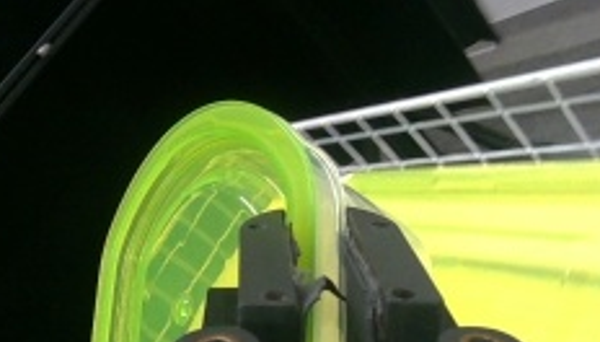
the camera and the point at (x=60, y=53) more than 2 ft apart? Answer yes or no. yes
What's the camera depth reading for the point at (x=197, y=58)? 4.3 ft
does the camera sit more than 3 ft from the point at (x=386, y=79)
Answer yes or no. yes
